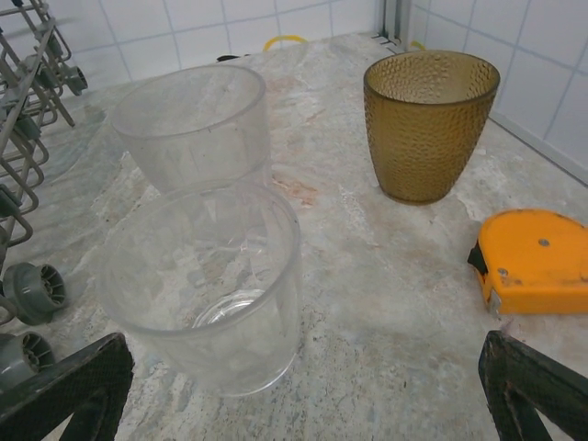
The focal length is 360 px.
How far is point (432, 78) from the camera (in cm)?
23.3
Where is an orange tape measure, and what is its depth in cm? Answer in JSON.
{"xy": [537, 262], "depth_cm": 17.4}
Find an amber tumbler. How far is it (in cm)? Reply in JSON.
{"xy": [429, 124], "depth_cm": 18.6}
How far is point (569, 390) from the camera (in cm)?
6.4
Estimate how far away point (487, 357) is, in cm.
9.1
